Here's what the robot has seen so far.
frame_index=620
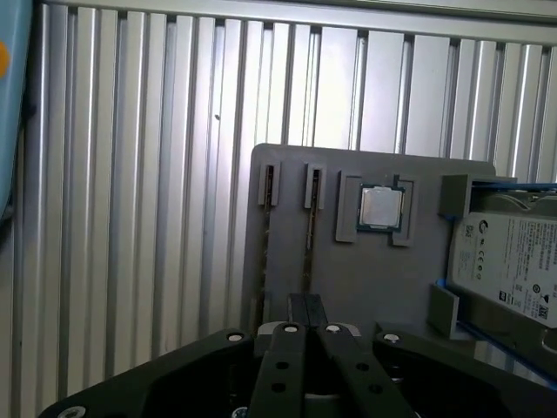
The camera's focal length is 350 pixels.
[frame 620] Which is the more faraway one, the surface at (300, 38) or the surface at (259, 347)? the surface at (300, 38)
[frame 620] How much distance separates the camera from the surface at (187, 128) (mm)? It's 286 millimeters away.
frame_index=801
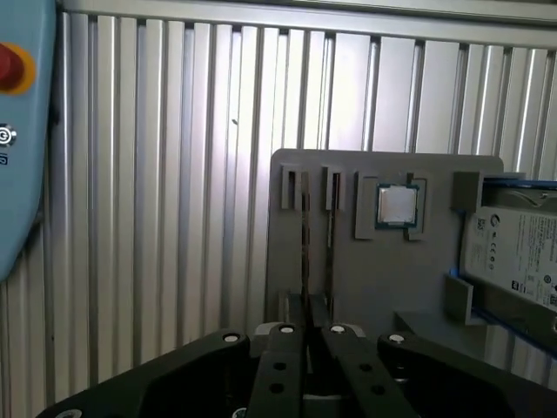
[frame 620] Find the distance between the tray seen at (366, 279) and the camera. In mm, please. Its depth is about 290 millimeters.
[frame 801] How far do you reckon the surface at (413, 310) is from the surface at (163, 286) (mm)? Roughly 228 millimeters.
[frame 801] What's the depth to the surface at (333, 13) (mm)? Approximately 287 millimeters.
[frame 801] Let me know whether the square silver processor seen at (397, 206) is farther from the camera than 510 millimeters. No
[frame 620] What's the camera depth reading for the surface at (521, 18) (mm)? Roughly 285 millimeters from the viewpoint.
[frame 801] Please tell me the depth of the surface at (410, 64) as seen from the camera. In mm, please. It's 295 millimeters away.
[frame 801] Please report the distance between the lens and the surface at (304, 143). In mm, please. The surface at (304, 143) sits about 298 millimeters away.
